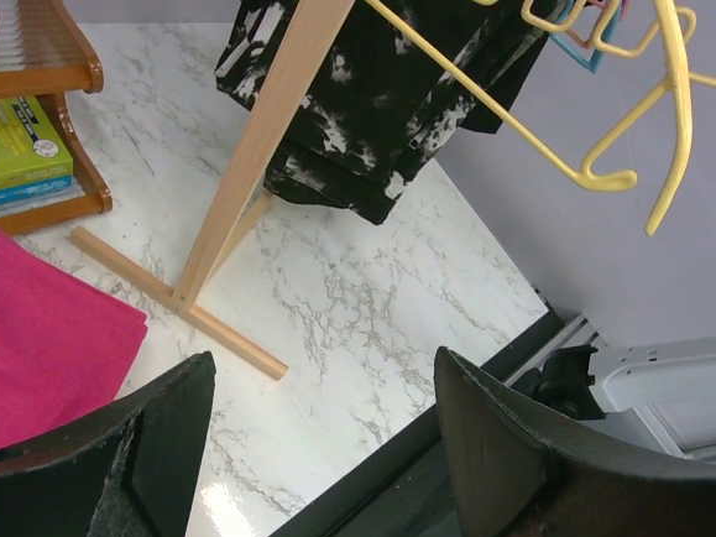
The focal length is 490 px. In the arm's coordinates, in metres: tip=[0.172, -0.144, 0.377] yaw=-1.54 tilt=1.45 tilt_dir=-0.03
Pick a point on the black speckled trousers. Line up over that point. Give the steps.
Black speckled trousers: pixel (382, 105)
Spot straight below the gripper: (152, 515)
Gap right in the picture ≈ 0.119 m
Gap up in the picture ≈ 0.340 m
Picture right, in the arm's axes = (cos(yaw), sin(yaw)) = (cos(-1.54), sin(-1.54)) = (0.031, -1.000)
Picture up, in the arm's axes = (-sin(yaw), cos(yaw)) = (1.000, 0.031)
Move = gap right · picture right + gap up · picture up = 0.119 · (0.031, -1.000) + 0.340 · (1.000, 0.031) = (0.344, -0.108) m
Goal = tip + move = (0.172, -0.144) + (0.344, -0.108) = (0.516, -0.252) m
Distance to move = √(0.344² + (-0.108)²) = 0.361 m
Lined up before moving (within 0.02 m)? 0.361 ≥ 0.02, so no
